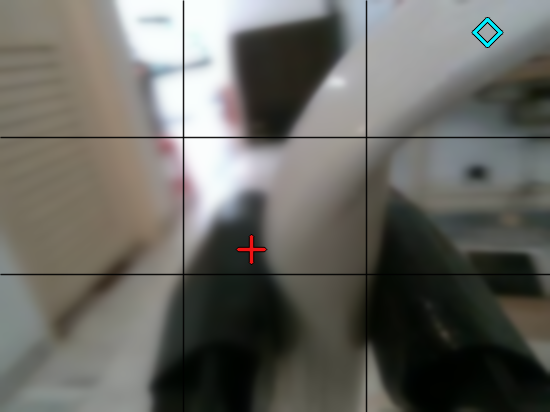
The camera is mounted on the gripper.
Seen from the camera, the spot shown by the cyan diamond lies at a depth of 8.2 cm.
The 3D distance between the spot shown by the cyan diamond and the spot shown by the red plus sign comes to 6.9 cm.
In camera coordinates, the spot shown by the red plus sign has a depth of 6.8 cm.
